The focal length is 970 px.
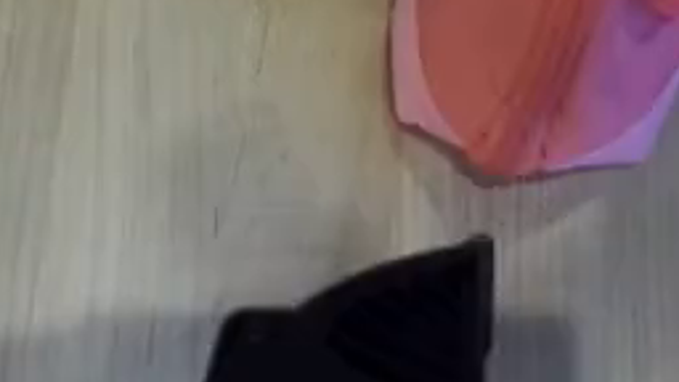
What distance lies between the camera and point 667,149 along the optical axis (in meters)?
0.28

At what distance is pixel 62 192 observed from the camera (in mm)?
275

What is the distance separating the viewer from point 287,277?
270 mm

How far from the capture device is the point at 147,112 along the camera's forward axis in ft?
0.92

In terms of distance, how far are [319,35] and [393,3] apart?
0.02 meters

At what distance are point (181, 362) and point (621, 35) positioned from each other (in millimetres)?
142

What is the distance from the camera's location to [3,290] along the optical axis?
269mm

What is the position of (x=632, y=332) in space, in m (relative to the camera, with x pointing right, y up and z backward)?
(0.084, -0.041, -0.268)

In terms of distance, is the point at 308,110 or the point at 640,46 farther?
the point at 308,110

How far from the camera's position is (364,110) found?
0.28m

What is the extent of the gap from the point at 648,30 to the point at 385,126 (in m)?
0.09

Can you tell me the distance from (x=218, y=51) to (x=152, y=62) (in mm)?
18

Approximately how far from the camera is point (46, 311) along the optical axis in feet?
0.88

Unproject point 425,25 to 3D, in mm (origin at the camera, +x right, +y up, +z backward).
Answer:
(23, 44, -256)

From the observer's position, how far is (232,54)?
0.28 m

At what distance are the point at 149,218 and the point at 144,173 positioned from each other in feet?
0.04

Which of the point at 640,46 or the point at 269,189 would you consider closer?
the point at 640,46

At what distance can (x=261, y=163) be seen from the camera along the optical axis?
0.28m

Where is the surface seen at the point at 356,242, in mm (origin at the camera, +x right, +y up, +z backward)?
(5, -15, -272)

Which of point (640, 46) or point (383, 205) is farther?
point (383, 205)
